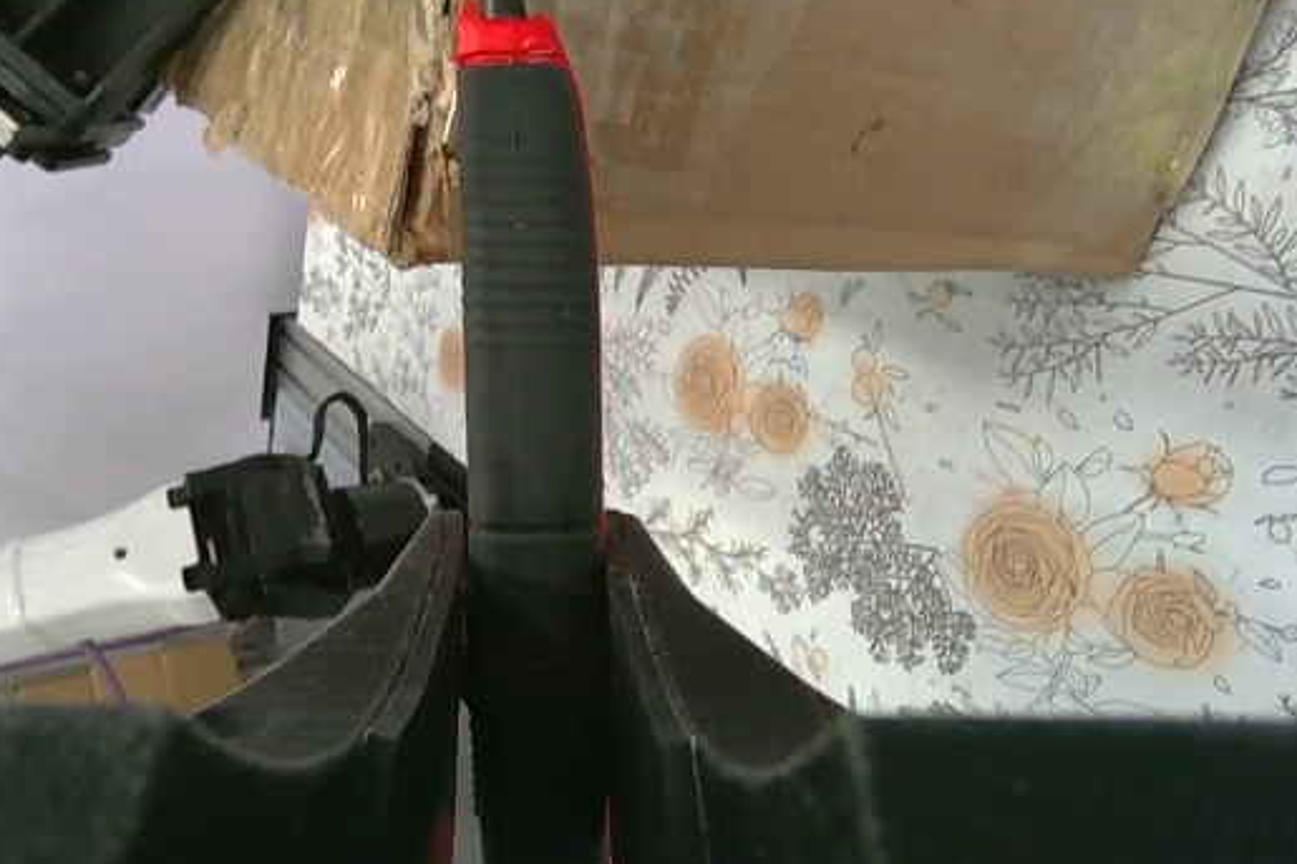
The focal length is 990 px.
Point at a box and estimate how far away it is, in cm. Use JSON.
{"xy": [887, 28], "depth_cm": 18.2}
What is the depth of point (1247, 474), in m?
0.247
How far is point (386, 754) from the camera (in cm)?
7.0
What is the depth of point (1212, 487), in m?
0.254
